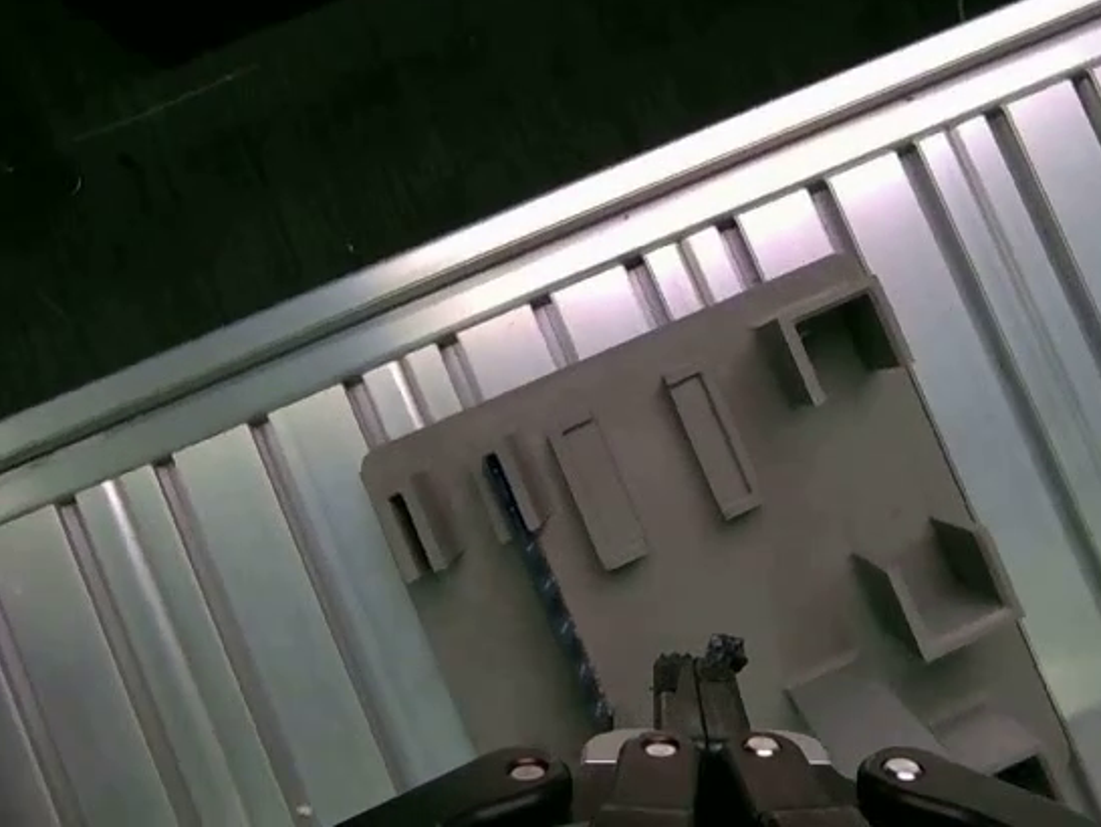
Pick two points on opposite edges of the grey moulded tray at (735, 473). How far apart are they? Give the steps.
Actual size ≈ 20.7 cm
Opposite edges: (468, 728), (971, 515)
Size in the image = sqrt((971 - 468)^2 + (728 - 515)^2) = 546 px
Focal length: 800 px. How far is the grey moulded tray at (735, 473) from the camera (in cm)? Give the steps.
Distance from the camera = focal length * actual size / size in the image = 800 * 20.7 / 546 = 30.3 cm
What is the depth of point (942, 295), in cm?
31.7
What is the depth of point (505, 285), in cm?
31.3
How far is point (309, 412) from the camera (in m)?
0.309
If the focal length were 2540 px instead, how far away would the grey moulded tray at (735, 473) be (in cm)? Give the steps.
Distance from the camera = focal length * actual size / size in the image = 2540 * 20.7 / 546 = 96.3 cm
